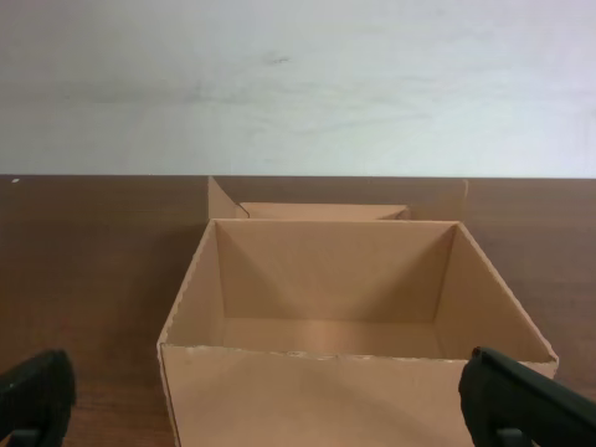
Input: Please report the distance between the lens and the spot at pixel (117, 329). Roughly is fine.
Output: 34 centimeters
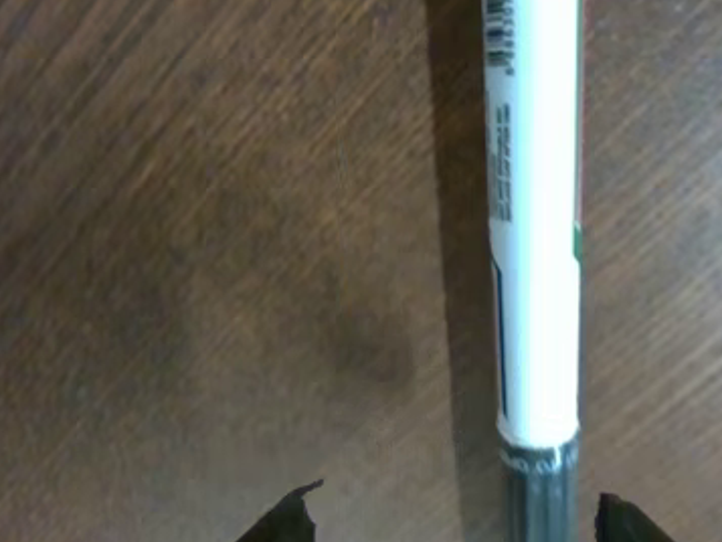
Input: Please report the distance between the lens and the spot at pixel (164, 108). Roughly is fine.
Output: 12 centimeters
